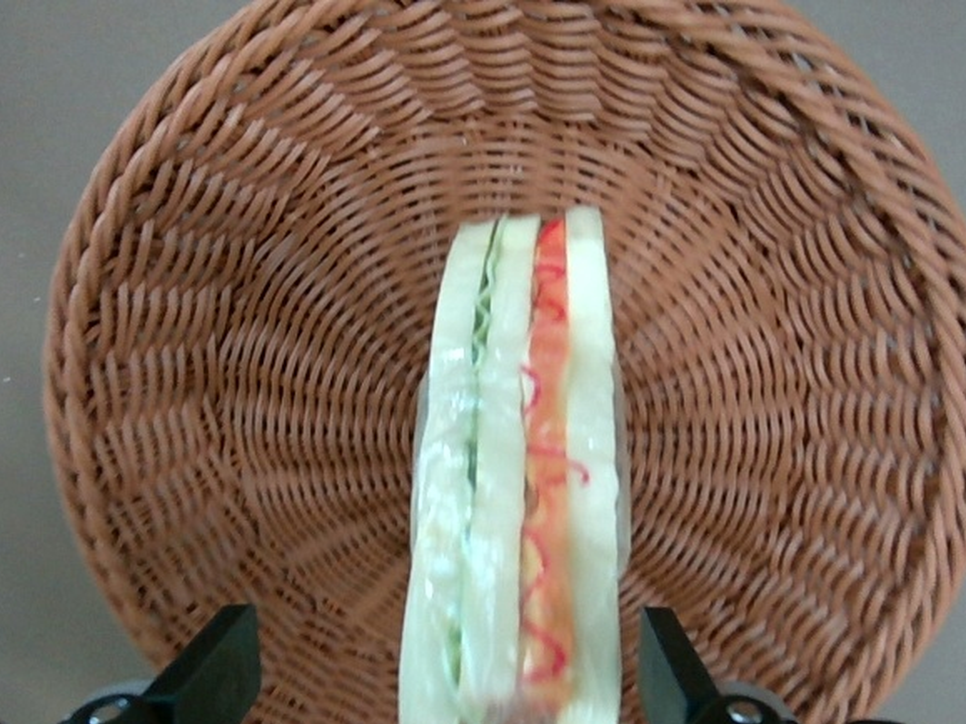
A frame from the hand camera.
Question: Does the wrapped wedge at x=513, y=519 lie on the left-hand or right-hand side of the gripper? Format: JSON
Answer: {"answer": "right"}

